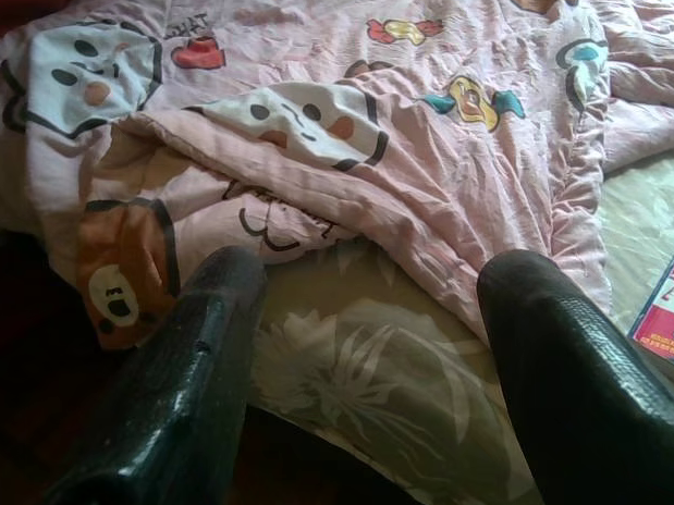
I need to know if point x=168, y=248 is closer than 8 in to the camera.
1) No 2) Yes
1

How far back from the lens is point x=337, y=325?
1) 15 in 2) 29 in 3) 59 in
1

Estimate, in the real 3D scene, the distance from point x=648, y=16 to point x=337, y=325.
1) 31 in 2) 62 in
1

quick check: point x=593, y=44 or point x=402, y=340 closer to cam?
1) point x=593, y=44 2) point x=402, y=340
2

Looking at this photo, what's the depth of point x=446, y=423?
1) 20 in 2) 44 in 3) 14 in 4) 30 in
3

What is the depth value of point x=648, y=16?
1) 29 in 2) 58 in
1

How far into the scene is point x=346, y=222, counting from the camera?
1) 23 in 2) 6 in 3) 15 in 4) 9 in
3

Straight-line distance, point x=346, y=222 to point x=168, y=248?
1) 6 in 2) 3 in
1

